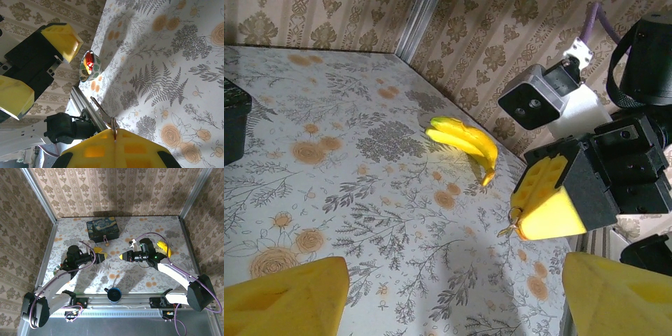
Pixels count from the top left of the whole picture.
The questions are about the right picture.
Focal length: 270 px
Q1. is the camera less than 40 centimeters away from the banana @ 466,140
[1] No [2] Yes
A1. [1]

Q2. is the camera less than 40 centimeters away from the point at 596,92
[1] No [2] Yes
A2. [1]

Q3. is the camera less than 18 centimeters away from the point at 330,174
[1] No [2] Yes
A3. [1]

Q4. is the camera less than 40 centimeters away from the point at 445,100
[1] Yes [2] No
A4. [2]

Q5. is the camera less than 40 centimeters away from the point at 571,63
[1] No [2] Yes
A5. [2]

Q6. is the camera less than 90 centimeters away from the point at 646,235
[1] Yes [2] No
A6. [1]

